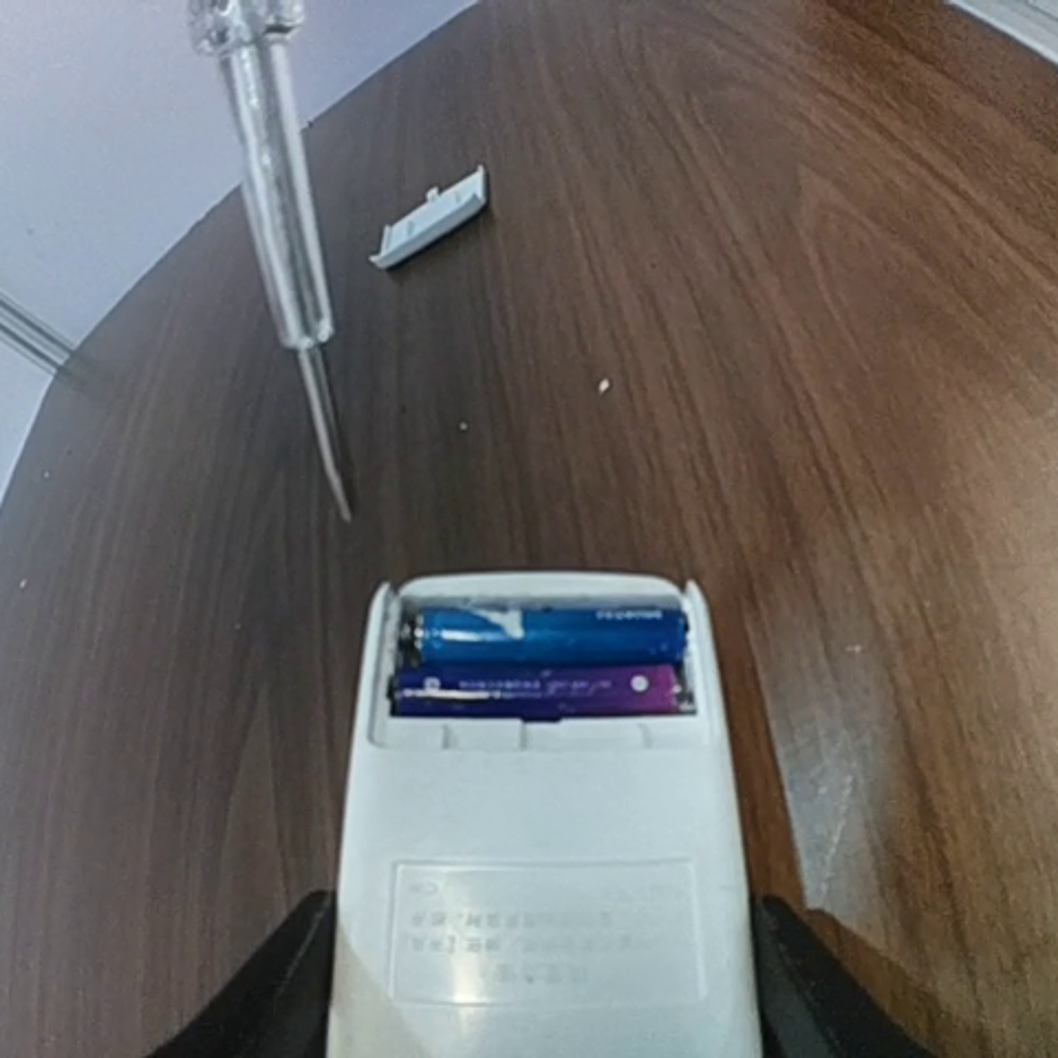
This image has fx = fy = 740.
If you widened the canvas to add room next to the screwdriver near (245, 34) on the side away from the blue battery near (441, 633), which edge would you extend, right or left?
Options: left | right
left
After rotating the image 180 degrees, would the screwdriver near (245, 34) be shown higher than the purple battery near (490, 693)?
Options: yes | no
no
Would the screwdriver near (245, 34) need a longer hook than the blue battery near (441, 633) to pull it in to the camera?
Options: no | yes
no
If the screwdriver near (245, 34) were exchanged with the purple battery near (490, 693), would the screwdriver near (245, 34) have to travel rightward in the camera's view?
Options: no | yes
yes
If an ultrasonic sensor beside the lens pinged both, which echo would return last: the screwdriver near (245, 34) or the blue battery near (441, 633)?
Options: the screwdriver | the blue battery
the blue battery
